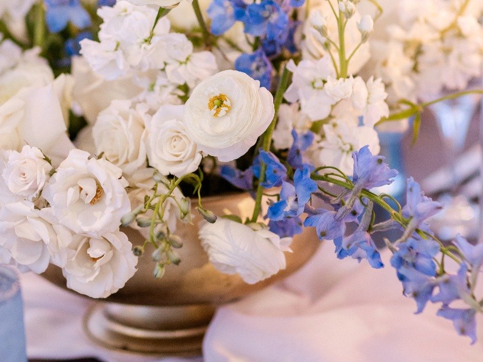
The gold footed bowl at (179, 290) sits 134.3 centimeters from the camera.
